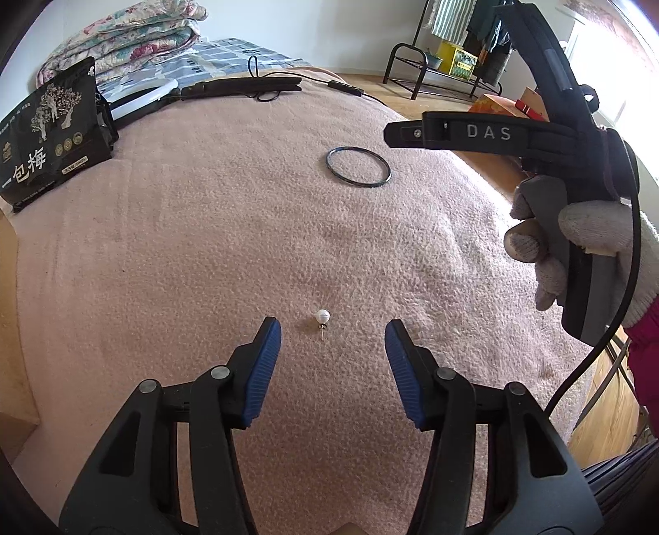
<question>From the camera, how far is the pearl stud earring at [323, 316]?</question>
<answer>Around 15.3 cm.</answer>
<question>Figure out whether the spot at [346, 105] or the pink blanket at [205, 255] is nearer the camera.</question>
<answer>The pink blanket at [205, 255].</answer>
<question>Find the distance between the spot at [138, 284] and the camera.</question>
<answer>Around 14.2 cm.</answer>
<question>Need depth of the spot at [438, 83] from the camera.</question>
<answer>Around 186.3 cm.</answer>
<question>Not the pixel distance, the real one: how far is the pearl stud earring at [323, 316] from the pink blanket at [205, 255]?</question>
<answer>Around 9.3 cm.</answer>
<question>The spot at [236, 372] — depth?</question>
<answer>Around 7.7 cm.</answer>
